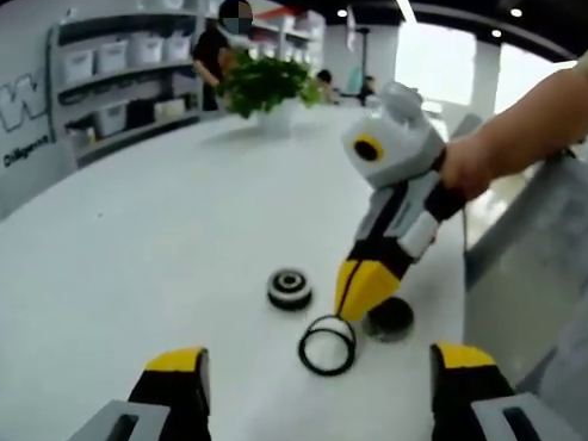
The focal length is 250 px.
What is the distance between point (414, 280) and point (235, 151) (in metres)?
0.577

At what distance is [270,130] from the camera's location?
0.842 m

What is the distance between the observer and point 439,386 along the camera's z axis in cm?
6.6

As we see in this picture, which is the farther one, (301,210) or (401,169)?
(301,210)

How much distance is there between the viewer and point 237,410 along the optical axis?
14.2cm

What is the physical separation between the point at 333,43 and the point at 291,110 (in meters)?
4.530

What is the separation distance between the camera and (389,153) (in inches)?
7.39

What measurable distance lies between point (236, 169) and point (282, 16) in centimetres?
351.4

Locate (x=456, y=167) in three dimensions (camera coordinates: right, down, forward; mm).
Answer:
(144, -50, 191)

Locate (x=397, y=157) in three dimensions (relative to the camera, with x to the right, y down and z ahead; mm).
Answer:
(81, -51, 185)

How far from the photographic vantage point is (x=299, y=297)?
21.7 cm

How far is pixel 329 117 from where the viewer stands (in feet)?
3.936

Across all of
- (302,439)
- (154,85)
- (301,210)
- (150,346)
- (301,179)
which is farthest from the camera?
(154,85)

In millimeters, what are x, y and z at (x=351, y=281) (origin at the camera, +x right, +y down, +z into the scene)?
(42, 45, 178)

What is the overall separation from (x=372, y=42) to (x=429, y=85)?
1439 millimetres

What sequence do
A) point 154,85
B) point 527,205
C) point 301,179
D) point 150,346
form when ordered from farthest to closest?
point 154,85, point 301,179, point 527,205, point 150,346

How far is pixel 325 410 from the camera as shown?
14.2 cm

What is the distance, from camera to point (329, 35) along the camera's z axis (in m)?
4.008

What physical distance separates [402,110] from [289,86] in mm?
662

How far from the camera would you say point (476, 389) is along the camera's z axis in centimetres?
5.4

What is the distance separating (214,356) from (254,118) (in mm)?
1192

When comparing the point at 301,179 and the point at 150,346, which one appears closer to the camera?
the point at 150,346

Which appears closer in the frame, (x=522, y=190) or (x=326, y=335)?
(x=326, y=335)
